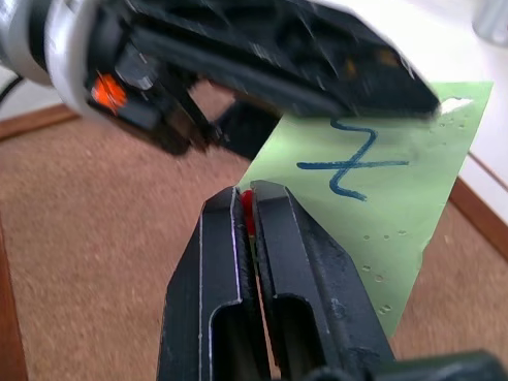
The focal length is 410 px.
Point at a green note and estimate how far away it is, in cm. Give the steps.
Location: (374, 180)
Edge pixels: (269, 139), (442, 210)
Apparent size = sqrt((442 - 269)^2 + (210 - 139)^2) = 187 px
Physical size: about 4.7 cm
Depth = focal length * physical size / apparent size = 410 * 4.7 / 187 = 10.3 cm
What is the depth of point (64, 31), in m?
0.12
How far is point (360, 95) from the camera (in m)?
0.11
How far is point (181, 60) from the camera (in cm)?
11.9
